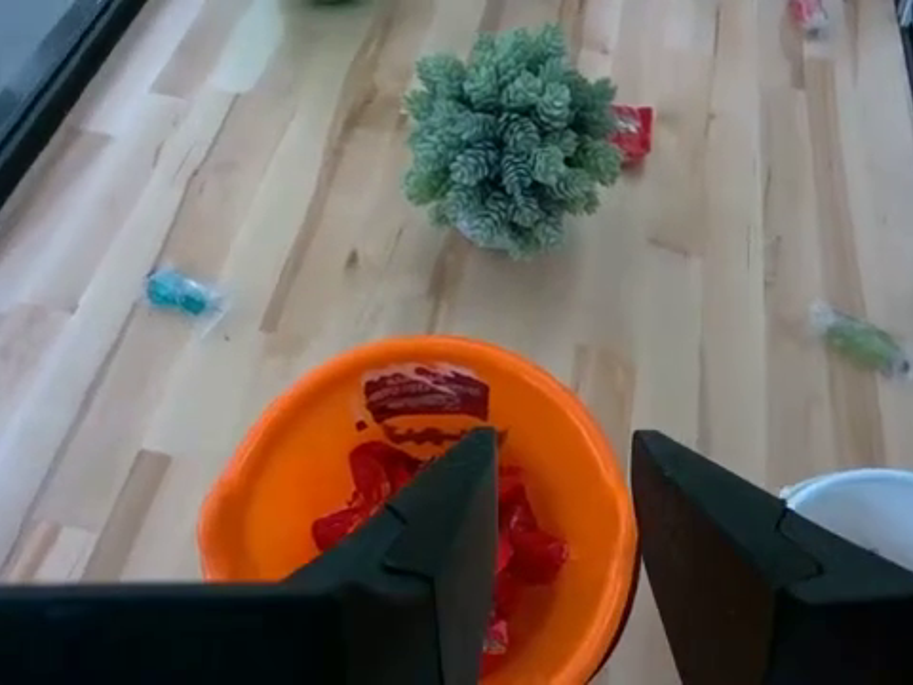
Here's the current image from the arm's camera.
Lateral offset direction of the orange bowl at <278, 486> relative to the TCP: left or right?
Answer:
left
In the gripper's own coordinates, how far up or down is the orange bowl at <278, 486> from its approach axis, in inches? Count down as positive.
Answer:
3.8
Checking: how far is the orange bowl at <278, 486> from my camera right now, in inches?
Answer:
10.8
